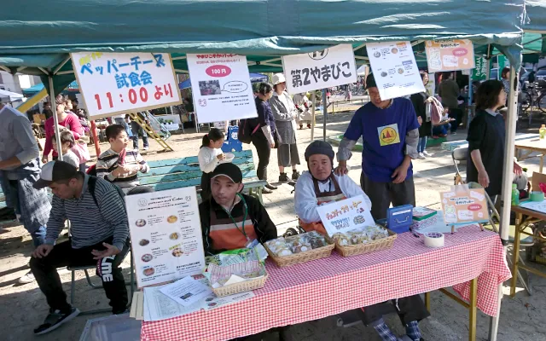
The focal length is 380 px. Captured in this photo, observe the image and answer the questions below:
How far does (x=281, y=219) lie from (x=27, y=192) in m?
3.03

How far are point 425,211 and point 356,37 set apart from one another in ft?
4.82

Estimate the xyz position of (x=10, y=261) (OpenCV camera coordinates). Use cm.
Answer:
(-311, 108, 454)

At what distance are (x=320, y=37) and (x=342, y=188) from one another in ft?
4.07

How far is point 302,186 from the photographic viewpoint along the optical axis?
297cm

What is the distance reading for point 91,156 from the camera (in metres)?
11.7

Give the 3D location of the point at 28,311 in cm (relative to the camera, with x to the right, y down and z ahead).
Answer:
(-224, 129, 351)

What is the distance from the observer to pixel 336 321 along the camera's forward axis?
301 centimetres

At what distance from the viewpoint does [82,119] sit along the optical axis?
42.7 feet

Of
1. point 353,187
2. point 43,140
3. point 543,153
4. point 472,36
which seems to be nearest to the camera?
point 472,36

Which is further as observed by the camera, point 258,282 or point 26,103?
point 26,103

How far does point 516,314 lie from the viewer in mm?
3072

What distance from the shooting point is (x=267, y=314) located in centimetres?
203

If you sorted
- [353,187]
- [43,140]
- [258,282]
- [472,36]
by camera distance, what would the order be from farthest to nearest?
[43,140] → [353,187] → [472,36] → [258,282]

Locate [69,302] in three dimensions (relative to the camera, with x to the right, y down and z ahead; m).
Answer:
(-1.91, 1.24, 3.60)

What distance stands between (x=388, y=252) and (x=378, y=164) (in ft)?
3.95

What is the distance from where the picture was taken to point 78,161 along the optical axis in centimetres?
511

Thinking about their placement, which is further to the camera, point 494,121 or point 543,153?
point 543,153

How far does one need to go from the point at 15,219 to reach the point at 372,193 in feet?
14.0

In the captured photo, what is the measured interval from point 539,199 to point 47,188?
5.42 metres

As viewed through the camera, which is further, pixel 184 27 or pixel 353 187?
pixel 353 187

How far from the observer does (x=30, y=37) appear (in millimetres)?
1851

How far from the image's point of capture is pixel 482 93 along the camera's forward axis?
3381mm
